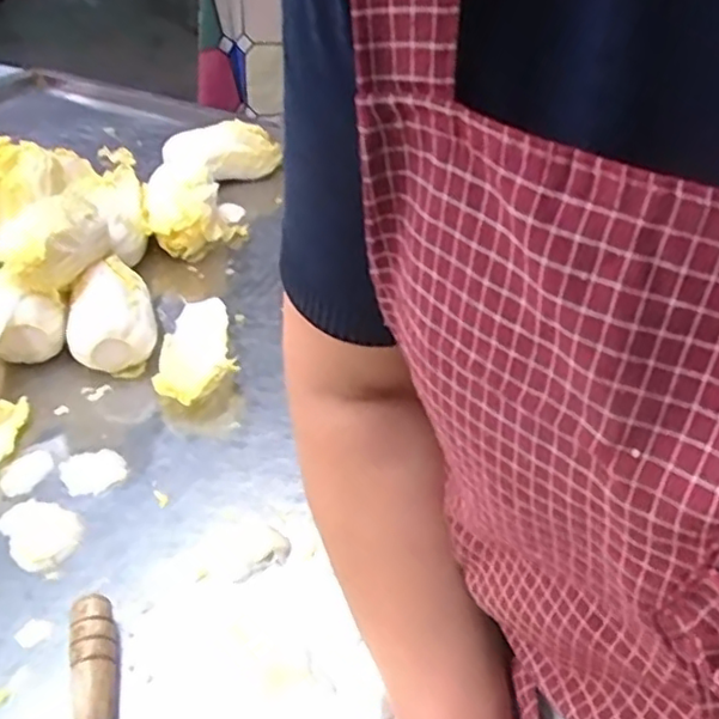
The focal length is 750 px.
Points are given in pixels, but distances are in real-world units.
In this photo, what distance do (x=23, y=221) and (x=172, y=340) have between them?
0.165 metres

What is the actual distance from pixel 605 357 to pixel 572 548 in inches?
3.07

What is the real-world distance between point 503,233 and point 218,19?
1.438m

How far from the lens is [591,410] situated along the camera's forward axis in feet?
0.612

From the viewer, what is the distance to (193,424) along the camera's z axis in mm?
633

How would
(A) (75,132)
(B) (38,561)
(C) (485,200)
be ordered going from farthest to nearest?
1. (A) (75,132)
2. (B) (38,561)
3. (C) (485,200)

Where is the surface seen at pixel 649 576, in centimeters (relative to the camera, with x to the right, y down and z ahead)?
(7.8, 5.8, 20.1)

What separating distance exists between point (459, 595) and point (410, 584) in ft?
0.076

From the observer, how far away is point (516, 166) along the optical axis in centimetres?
17.9

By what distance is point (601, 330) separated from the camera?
176 mm

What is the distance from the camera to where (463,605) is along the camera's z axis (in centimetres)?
34.7

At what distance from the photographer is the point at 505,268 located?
194 mm

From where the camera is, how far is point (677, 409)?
0.177m

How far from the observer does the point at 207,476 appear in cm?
58.4

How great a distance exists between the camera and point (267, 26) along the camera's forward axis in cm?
147.3

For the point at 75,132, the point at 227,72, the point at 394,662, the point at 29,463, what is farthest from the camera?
the point at 227,72

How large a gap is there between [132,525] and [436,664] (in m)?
0.293

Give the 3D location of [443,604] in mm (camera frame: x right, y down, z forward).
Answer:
(39, 114, 346)

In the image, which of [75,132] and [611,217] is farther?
[75,132]

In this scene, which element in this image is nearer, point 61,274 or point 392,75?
point 392,75

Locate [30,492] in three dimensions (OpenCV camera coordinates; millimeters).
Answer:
(-251, 102, 571)
